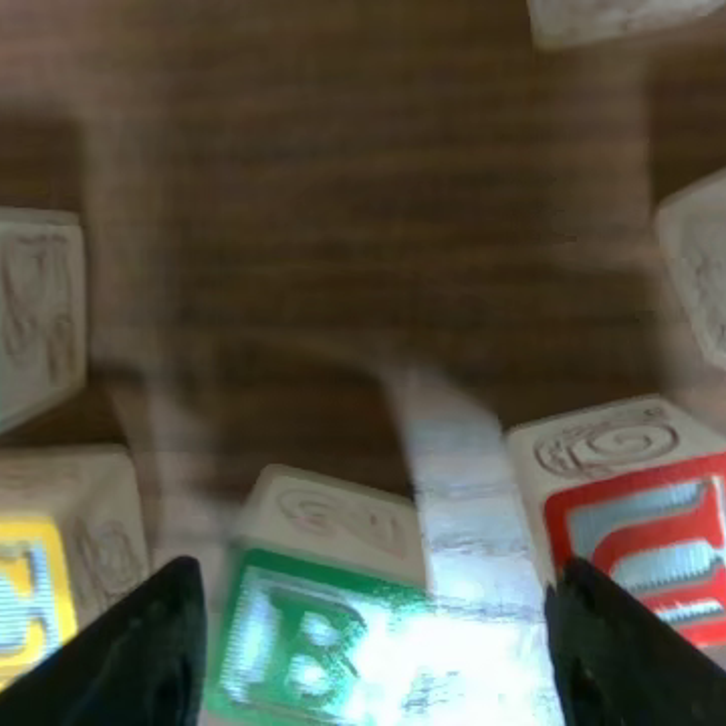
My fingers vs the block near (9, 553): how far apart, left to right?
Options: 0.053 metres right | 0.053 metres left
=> 0.053 metres left
